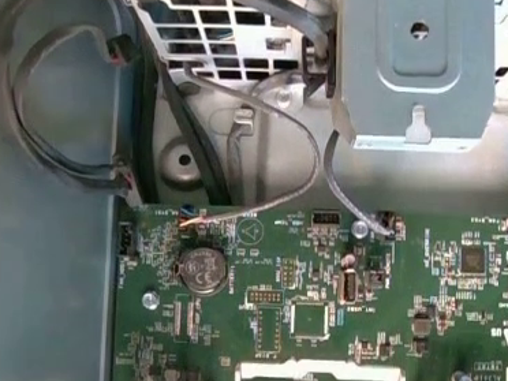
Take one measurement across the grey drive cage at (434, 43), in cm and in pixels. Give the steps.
True size ≈ 5.0 cm
Edge pixels: (337, 43), (495, 43)
Size in the image = 495 − 337 = 158 px
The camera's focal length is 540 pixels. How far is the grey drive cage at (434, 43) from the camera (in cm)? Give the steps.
Depth = focal length × true size / size in the image = 540 × 5.0 / 158 = 17.1 cm
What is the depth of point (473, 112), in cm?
16.9
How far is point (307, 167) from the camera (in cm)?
26.5
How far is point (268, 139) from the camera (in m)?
0.267
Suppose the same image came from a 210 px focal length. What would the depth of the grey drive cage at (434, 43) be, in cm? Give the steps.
Depth = focal length × true size / size in the image = 210 × 5.0 / 158 = 6.6 cm
